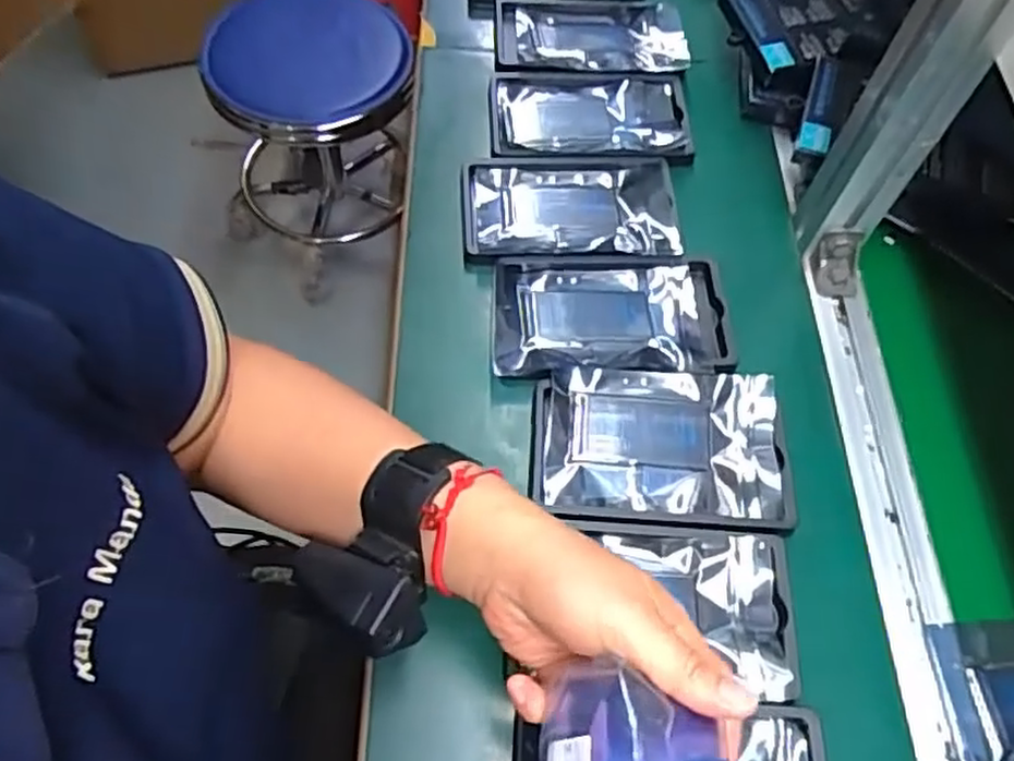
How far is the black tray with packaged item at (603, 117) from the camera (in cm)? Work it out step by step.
Endpoints: (490, 112), (688, 120)
Actual size ≈ 16.2 cm
Size in pixels = √((688 - 490)² + (120 - 112)²) = 198 px
Focal length ≈ 770 px
Distance = focal length × actual size / size in pixels = 770 × 16.2 / 198 = 63.0 cm
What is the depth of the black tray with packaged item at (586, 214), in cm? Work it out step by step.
Endpoints: (464, 209), (676, 207)
Actual size ≈ 16.0 cm
Size in pixels = √((676 - 464)² + (209 - 207)²) = 212 px
Distance = focal length × actual size / size in pixels = 770 × 16.0 / 212 = 58.1 cm
